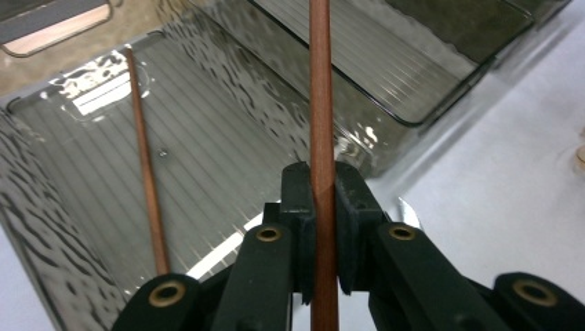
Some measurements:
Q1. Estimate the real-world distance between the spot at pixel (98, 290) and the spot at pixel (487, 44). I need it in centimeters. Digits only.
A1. 33.1

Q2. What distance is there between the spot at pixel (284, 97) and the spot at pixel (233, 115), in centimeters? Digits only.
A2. 8.0

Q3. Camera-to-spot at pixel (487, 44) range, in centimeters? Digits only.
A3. 24.9

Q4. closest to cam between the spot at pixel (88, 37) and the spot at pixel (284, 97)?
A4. spot at pixel (284, 97)

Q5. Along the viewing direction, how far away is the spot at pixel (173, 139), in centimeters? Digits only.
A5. 24.1

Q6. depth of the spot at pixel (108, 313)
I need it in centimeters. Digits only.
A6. 15.5

